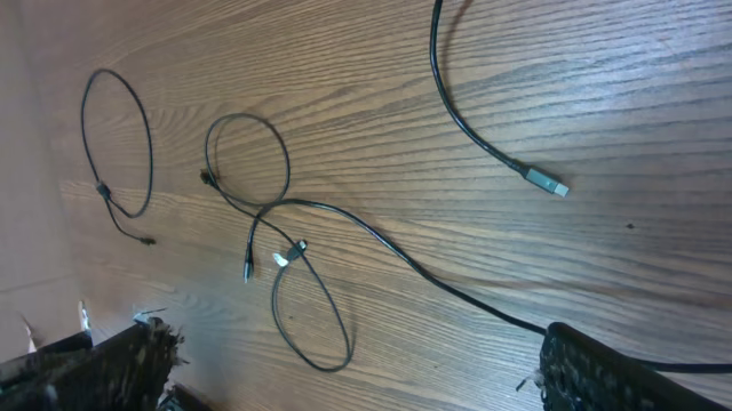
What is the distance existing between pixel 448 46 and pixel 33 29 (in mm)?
905

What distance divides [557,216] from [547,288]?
5.5 cm

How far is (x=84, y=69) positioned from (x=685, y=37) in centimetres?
82.4

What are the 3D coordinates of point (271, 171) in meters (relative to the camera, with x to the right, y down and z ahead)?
(-0.103, -0.036, 0.419)

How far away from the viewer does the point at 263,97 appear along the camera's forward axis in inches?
15.89

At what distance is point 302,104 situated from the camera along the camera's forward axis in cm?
37.4

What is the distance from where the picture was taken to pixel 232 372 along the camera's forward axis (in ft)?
1.811

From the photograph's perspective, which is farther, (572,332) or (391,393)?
(391,393)

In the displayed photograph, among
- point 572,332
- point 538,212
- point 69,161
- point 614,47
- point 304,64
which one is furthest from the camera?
point 69,161

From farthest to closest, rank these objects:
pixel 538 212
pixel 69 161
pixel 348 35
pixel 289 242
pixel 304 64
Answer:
pixel 69 161 → pixel 289 242 → pixel 304 64 → pixel 348 35 → pixel 538 212

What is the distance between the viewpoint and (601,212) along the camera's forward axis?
24.3 cm

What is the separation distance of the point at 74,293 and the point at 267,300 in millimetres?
720

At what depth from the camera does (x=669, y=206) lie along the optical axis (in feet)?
0.727

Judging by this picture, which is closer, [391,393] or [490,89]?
[490,89]

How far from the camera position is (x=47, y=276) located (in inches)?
33.35

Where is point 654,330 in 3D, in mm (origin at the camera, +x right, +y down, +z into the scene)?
(189, 82, 238)

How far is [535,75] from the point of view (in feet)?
0.821

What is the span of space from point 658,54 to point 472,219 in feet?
0.503

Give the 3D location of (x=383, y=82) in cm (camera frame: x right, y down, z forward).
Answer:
(1.8, -10.3, 31.7)

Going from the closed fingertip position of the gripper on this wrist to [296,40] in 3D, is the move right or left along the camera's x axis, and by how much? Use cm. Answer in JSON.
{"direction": "left", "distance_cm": 6.4}

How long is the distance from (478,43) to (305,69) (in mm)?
170

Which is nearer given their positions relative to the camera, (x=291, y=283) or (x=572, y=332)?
(x=572, y=332)

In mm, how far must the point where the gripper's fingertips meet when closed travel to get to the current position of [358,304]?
295

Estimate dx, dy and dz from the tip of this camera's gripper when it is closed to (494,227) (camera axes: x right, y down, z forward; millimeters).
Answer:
(102, -16, 191)

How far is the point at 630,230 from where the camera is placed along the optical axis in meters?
0.235

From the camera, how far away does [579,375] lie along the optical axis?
0.260 ft

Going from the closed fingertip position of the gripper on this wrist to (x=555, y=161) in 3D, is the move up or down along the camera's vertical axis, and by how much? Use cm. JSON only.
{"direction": "up", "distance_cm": 6.4}
